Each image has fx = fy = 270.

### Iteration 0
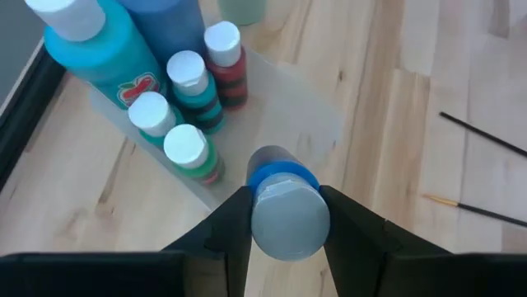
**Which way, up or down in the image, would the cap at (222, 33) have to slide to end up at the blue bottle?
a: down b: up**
a


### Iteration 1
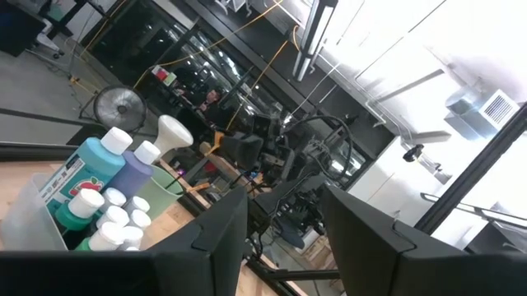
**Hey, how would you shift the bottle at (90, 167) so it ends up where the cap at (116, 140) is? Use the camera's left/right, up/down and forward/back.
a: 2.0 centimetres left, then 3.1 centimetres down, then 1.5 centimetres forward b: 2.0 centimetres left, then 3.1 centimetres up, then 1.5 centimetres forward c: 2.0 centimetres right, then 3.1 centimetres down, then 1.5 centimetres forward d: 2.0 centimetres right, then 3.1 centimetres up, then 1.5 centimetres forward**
d

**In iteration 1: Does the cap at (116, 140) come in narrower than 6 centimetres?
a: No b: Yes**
b

